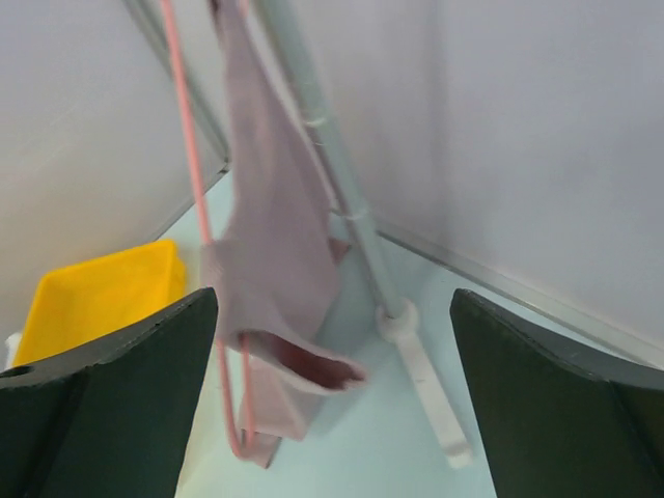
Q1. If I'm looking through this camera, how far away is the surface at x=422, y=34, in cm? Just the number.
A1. 35.8

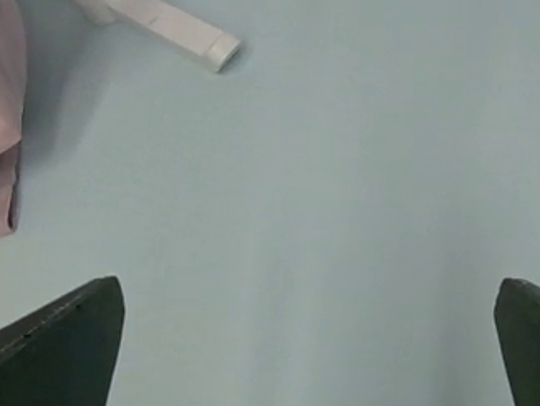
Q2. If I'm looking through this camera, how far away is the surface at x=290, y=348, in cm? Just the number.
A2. 40.3

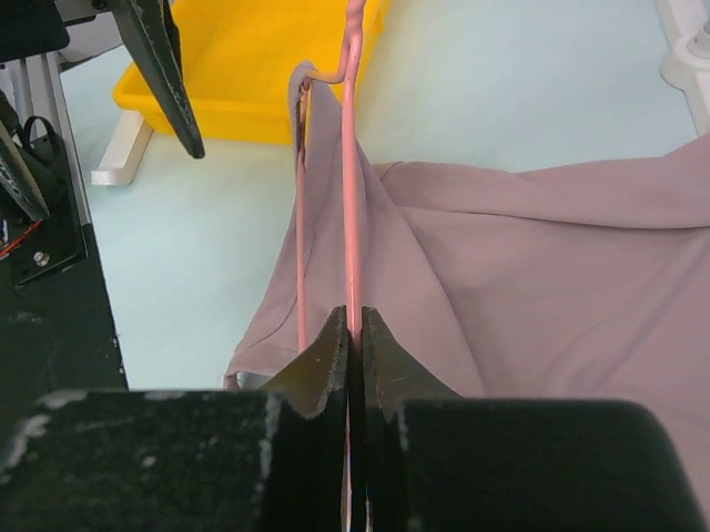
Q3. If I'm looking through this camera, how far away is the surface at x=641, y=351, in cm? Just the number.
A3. 30.0

